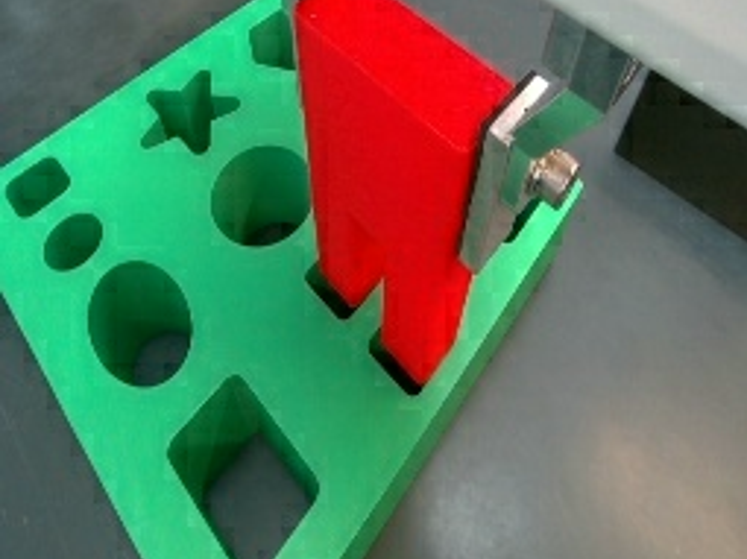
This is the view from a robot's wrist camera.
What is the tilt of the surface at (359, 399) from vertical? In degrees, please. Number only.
89
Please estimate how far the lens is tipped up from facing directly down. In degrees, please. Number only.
34
